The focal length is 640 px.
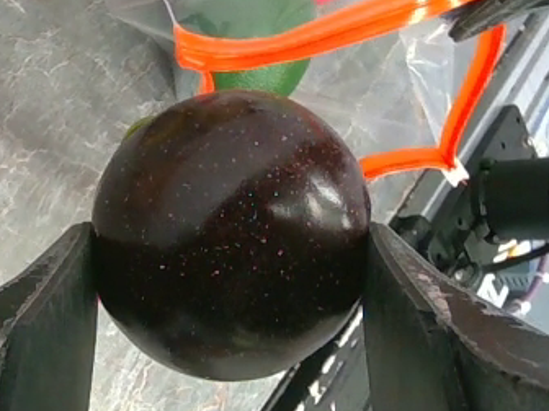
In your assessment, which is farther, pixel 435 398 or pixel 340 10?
pixel 340 10

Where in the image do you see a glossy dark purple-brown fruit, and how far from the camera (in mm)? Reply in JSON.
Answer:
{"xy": [232, 234], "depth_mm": 123}

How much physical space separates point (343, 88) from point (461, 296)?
322mm

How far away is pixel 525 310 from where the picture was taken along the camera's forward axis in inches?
21.97

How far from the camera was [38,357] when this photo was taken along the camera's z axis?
0.291 ft

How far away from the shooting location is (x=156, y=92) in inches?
12.02

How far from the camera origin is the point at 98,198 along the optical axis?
0.136m

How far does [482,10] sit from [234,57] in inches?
3.47

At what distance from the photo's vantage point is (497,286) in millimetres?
537

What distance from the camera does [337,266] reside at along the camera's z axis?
132 millimetres

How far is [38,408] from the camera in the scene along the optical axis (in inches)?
3.50

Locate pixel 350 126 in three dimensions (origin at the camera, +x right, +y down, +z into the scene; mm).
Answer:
(49, -52, 413)

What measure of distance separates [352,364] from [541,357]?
0.335 m

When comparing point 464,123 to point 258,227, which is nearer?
point 258,227

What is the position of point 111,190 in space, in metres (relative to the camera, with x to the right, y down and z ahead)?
(-0.034, -0.003, 0.132)

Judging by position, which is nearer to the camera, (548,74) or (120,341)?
(120,341)

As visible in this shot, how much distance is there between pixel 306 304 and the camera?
13.0 cm

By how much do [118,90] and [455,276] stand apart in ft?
0.967
